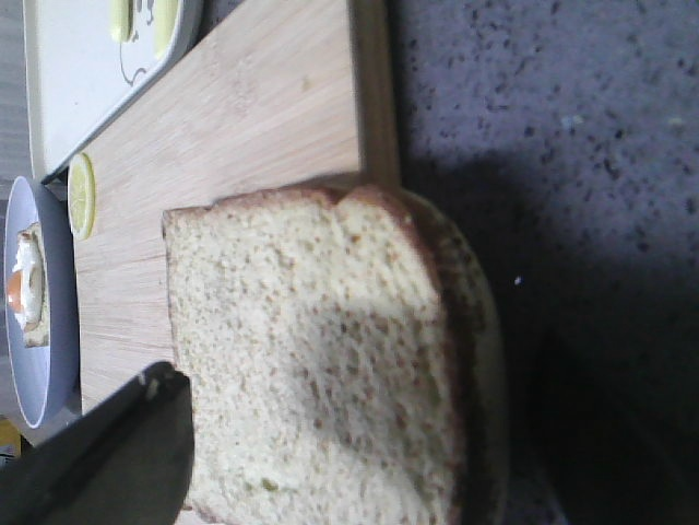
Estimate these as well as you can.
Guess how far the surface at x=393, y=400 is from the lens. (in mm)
118
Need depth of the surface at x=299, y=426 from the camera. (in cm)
14.6
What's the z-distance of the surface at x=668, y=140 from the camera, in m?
0.107
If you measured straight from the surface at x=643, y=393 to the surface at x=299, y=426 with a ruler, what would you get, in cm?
8.4
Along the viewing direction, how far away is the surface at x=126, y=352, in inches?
12.2
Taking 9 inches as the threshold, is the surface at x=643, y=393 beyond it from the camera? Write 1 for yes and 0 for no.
0
